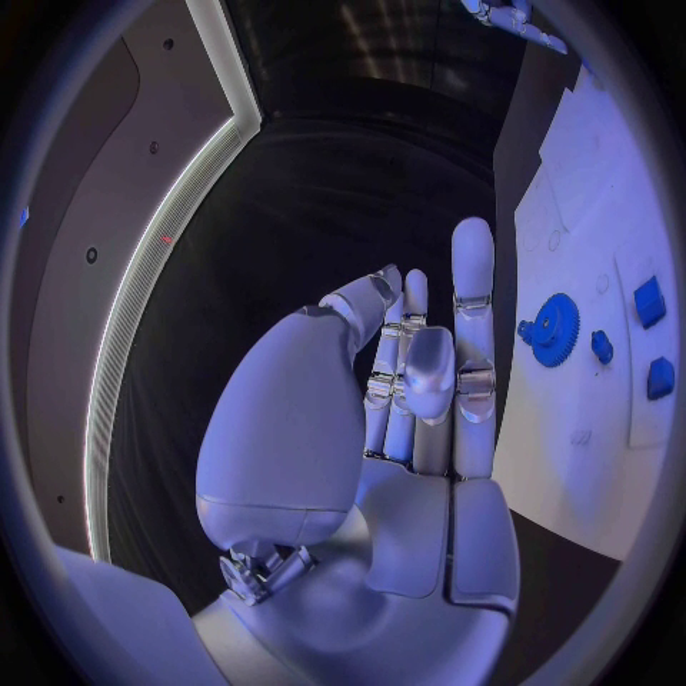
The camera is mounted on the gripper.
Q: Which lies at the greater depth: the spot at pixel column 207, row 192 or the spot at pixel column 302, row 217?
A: The spot at pixel column 207, row 192
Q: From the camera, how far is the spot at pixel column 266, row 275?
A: 26.9 in
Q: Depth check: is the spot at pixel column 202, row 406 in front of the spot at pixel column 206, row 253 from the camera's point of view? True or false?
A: True
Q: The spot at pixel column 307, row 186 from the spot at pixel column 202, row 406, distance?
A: 34.6 in
